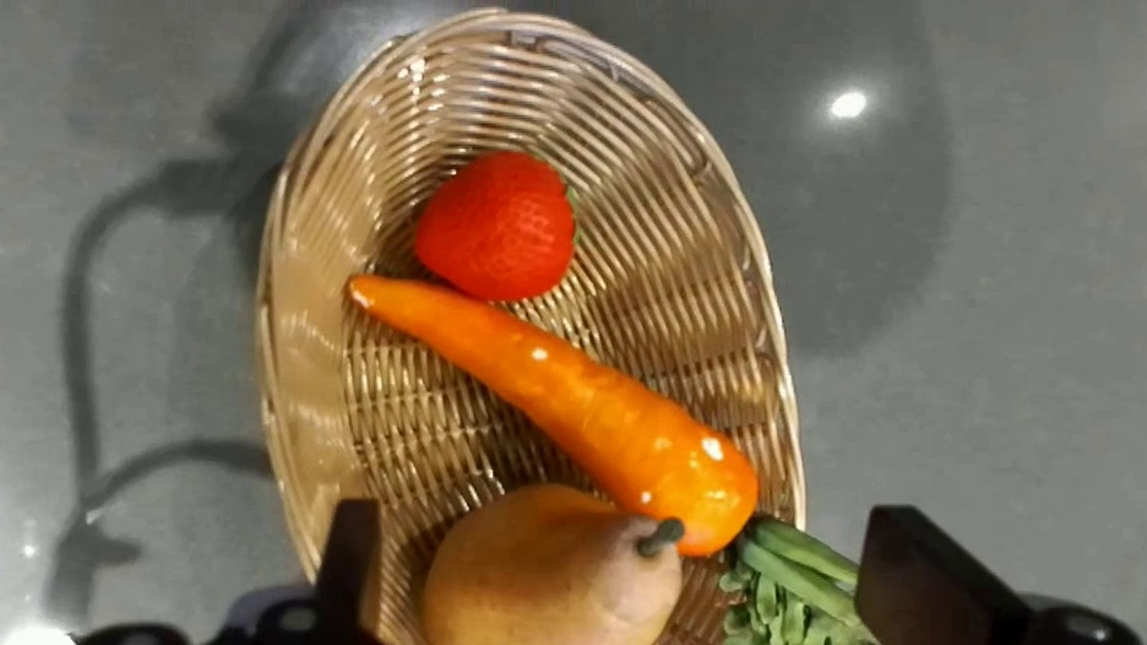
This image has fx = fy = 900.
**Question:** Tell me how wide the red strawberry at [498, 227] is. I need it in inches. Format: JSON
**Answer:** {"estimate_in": 1.8}

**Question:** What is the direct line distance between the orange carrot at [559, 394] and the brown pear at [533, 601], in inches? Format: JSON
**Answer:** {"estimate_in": 2.8}

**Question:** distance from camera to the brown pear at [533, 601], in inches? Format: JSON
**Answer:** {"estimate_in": 9.0}

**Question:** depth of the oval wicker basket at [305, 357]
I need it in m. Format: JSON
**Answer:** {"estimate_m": 0.252}

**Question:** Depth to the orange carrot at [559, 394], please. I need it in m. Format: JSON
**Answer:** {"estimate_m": 0.270}

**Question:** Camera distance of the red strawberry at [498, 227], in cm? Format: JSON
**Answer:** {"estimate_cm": 25.6}

